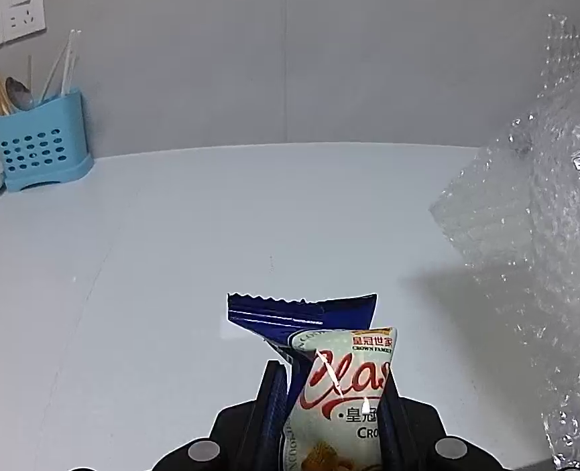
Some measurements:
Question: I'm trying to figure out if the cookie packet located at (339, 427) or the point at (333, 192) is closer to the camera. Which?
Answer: That would be the cookie packet located at (339, 427).

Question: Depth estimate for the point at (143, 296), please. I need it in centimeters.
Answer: 34.9 centimeters.

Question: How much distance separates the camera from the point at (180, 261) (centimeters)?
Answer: Depth: 39.2 centimeters.

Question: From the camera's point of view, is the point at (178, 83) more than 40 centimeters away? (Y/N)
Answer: Y

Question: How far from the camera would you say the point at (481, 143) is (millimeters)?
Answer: 664 millimeters.

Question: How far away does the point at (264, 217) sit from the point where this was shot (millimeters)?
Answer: It's roughly 459 millimeters from the lens.

